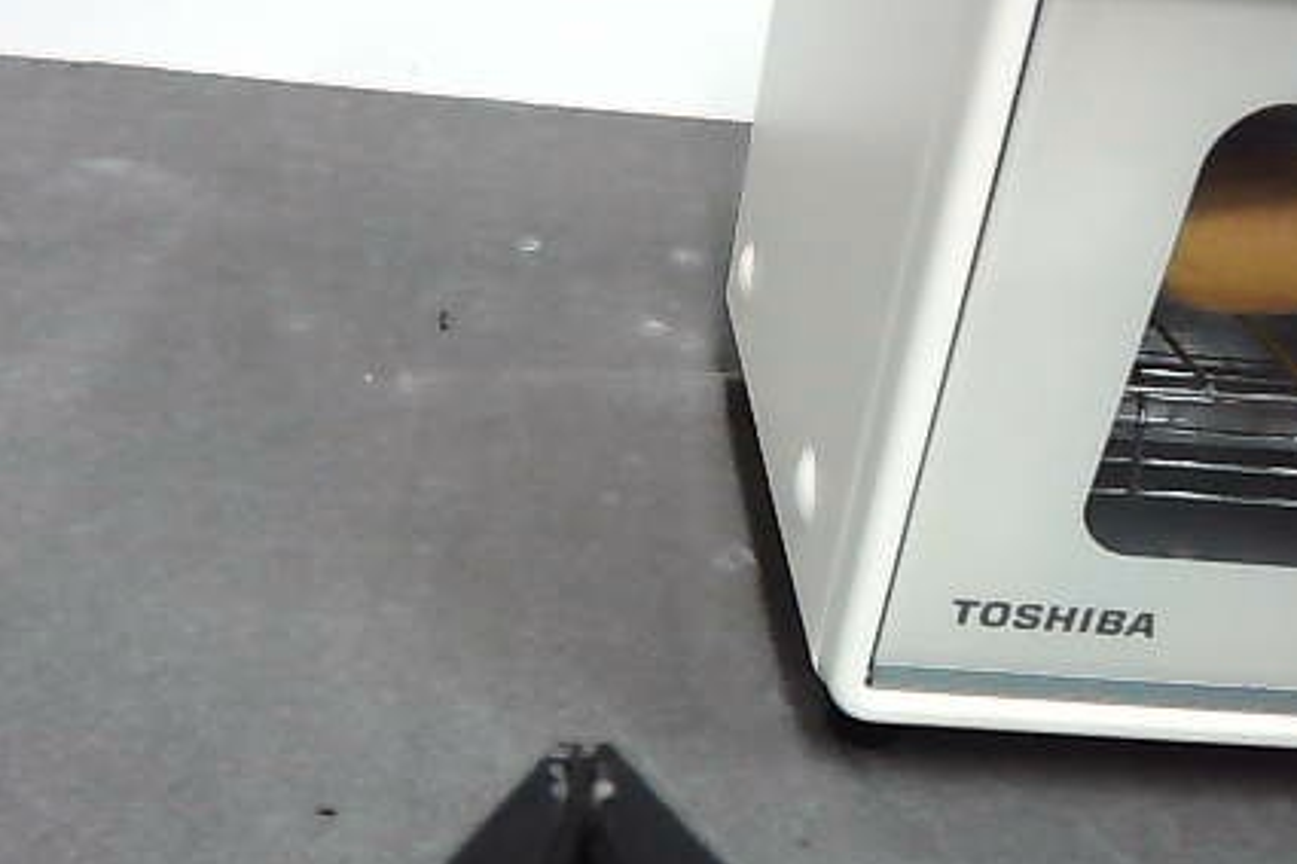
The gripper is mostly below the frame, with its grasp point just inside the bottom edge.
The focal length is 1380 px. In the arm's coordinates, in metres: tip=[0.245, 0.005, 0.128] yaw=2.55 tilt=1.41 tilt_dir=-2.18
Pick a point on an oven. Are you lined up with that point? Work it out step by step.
Oven: pixel (1167, 264)
Spot straight below the gripper: below the picture
Gap right in the picture ≈ 0.094 m
Gap up in the picture ≈ 0.124 m
Picture right, in the arm's axes = (cos(yaw), sin(yaw)) = (cos(2.55), sin(2.55)) = (-0.830, 0.558)
Picture up, in the arm's axes = (-sin(yaw), cos(yaw)) = (-0.558, -0.830)
Move = gap right · picture right + gap up · picture up = 0.094 · (-0.830, 0.558) + 0.124 · (-0.558, -0.830) = (-0.147, -0.050) m
Target = tip + move = (0.245, 0.005) + (-0.147, -0.050) = (0.098, -0.045) m
Distance to move = √((-0.147)² + (-0.050)²) = 0.155 m
Lined up (within 0.02 m)? 0.155 ≥ 0.02, so no
